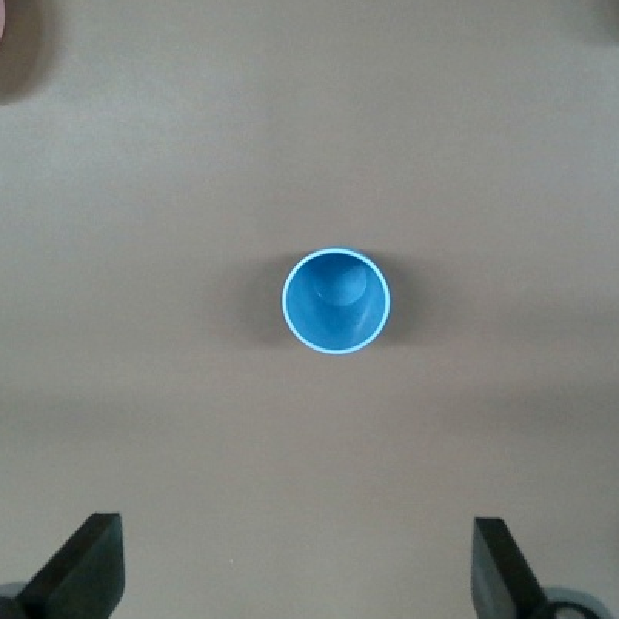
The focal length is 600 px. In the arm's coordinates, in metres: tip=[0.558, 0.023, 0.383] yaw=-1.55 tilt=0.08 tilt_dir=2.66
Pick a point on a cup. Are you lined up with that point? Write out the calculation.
Cup: pixel (336, 293)
Where the gripper would land: (343, 302)
Error right in the image ≈ -0.006 m
Error up in the image ≈ 0.008 m
Image right, in the arm's axes = (cos(yaw), sin(yaw)) = (cos(-1.55), sin(-1.55)) = (0.021, -1.000)
Image up, in the arm's axes = (-sin(yaw), cos(yaw)) = (1.000, 0.021)
Move = error right · image right + error up · image up = -0.006 · (0.021, -1.000) + 0.008 · (1.000, 0.021) = (0.008, 0.006) m
New position = tip + move = (0.558, 0.023) + (0.008, 0.006) = (0.566, 0.029) m
Length of the move = √(0.008² + 0.006²) = 0.010 m
Lined up (within 0.02 m)? 0.010 < 0.02, so yes
